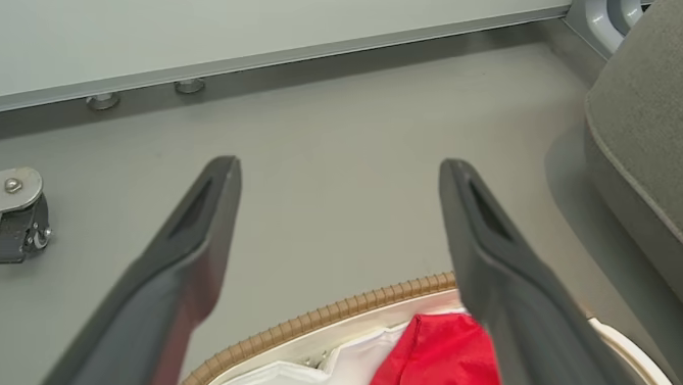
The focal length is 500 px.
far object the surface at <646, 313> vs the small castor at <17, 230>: the surface at <646, 313>
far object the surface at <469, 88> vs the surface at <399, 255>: the surface at <469, 88>
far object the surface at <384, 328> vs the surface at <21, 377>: the surface at <21, 377>
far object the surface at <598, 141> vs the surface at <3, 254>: the surface at <598, 141>
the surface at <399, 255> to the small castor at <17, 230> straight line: 14.2 in
